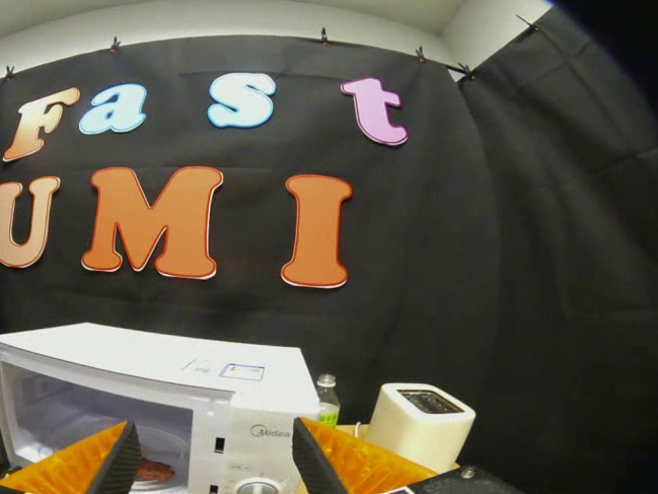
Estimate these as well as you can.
Operator: If I'm looking through this camera, how far away is point 465,331?
Robot: 796 mm.
Operator: Which would the camera see as farther away: point 29,184 or point 28,359?
Robot: Point 29,184.
Operator: distance from camera to point 258,270?
Robot: 711 mm.
Operator: I'd like the distance from the camera to point 472,364.
Robot: 785 mm.
